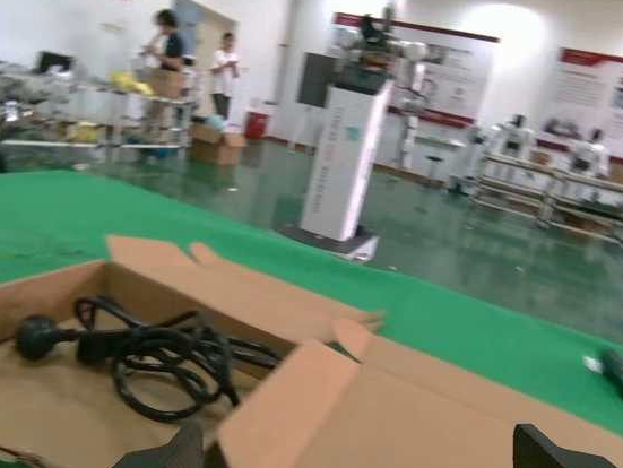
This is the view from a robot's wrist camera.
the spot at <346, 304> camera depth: 600 millimetres
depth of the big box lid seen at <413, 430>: 310 millimetres
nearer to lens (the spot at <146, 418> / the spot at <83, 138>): the spot at <146, 418>
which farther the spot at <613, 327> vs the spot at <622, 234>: the spot at <622, 234>
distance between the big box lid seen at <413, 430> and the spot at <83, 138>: 4781 millimetres
